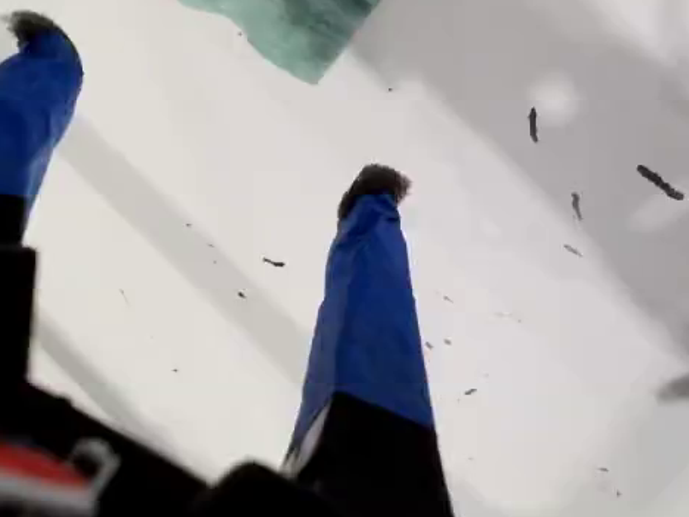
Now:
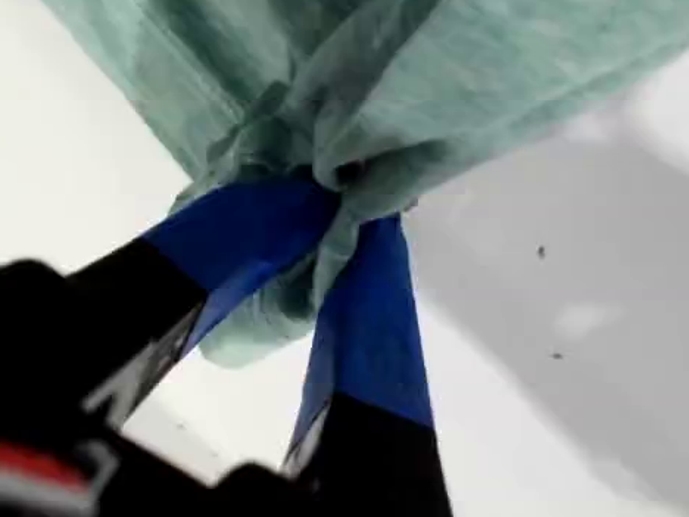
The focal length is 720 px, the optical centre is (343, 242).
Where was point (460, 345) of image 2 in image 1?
[344, 77]
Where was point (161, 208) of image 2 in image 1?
[158, 20]
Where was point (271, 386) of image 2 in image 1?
[238, 167]
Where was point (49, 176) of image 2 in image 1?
[89, 8]
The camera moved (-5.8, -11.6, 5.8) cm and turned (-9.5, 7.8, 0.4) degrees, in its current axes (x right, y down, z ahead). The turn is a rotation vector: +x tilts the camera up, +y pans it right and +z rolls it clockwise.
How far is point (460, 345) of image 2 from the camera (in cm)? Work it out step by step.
Match in image 1: (344, 77)
Lens distortion: small
Corrected for the turn = (344, 77) rotated by (9.5, -7.8, -0.4) degrees = (241, -57)
Disparity in y = -57 - 345 = -402 px
Pixels from centre = -57 - 242 = -299 px
Depth = (focal length * move down - pixels from centre * move ahead) / disparity = (720 * (-11.6) - (-299) * 5.8) / (-402) = (-8352 - (-1734.2)) / (-402) = -6617.8 / (-402) = 16.5 cm
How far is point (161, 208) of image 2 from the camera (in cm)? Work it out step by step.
Match in image 1: (158, 20)
Lens distortion: small
Corrected for the turn = (158, 20) rotated by (9.5, -7.8, -0.4) degrees = (29, -132)
Disparity in y = -132 - 208 = -340 px
Pixels from centre = -132 - 242 = -374 px
Depth = (focal length * move down - pixels from centre * move ahead) / disparity = (720 * (-11.6) - (-374) * 5.8) / (-340) = (-8352 - (-2169.2)) / (-340) = -6182.8 / (-340) = 18.2 cm
